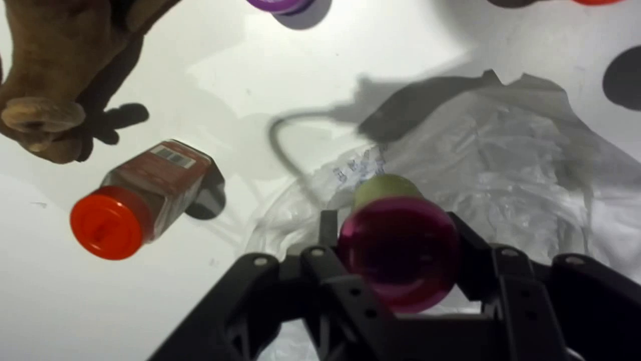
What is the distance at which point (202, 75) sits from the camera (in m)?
0.284

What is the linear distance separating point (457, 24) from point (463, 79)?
0.123 feet

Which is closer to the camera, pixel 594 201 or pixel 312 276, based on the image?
pixel 312 276

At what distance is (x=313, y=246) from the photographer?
12.8 centimetres

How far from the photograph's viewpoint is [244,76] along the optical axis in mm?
281

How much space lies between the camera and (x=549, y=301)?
93 mm

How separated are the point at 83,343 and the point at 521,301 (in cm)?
47.5

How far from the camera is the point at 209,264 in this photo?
0.353 m

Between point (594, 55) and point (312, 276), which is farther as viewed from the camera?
point (594, 55)

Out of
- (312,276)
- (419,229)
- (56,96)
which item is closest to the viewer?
(312,276)

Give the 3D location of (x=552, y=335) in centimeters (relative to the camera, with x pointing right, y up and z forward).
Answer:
(5.0, -3.3, 8.0)

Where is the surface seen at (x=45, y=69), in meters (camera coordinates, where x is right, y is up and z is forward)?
(-0.174, 0.071, 0.232)

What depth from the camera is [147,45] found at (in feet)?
0.914

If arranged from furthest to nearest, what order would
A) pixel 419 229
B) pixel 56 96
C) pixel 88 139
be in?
pixel 88 139
pixel 56 96
pixel 419 229

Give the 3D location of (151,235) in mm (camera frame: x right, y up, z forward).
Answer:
(-106, -33, 229)

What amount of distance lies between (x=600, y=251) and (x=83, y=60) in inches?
15.47

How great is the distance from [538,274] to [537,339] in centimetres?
4.9

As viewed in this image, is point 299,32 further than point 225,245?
No

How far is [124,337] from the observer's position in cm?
40.2

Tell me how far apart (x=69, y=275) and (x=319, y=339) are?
0.371 metres

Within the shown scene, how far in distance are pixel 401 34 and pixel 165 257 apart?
11.35 inches

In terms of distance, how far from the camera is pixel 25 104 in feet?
0.672

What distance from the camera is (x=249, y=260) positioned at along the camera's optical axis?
0.117 meters
